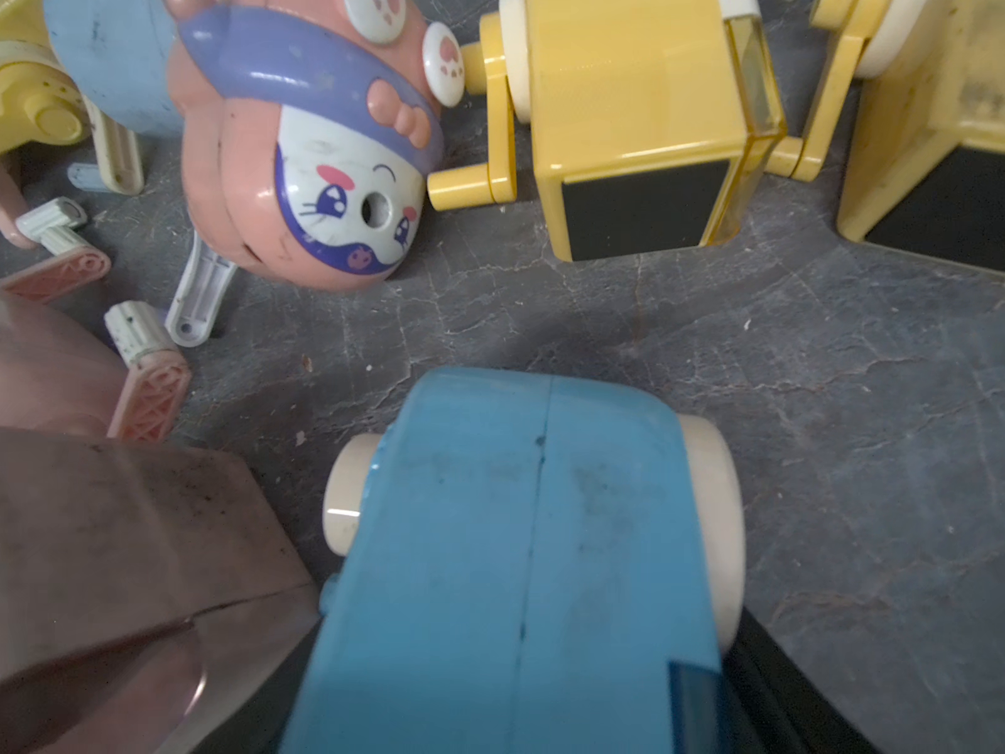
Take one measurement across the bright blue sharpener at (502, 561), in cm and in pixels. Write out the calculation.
True span ≈ 5.4 cm
Edges: (345, 561), (705, 561)
Apparent span = 705 − 345 = 360 px
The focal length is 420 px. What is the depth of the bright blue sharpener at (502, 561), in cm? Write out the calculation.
Depth = focal length × true span ÷ apparent span = 420 × 5.4 ÷ 360 = 6.3 cm
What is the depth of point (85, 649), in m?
0.075
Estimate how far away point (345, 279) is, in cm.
12.7
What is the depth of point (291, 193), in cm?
10.8
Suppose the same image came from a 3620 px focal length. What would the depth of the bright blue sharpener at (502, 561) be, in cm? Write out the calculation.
Depth = focal length × true span ÷ apparent span = 3620 × 5.4 ÷ 360 = 54.3 cm
